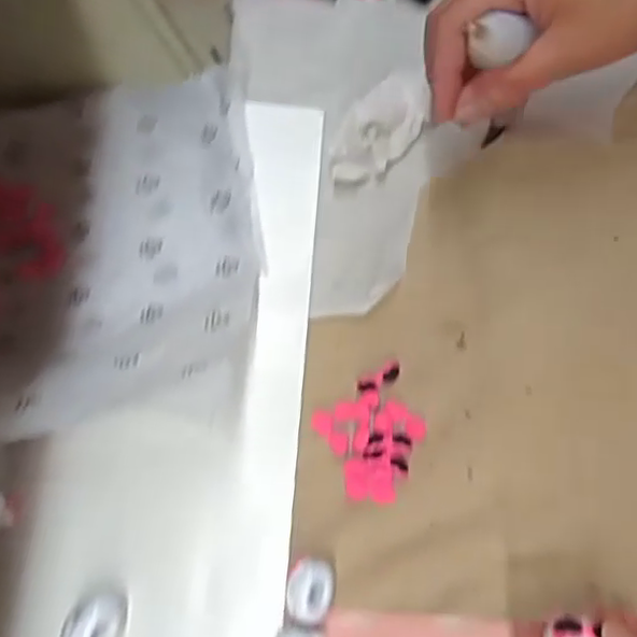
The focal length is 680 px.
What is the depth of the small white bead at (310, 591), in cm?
30.8
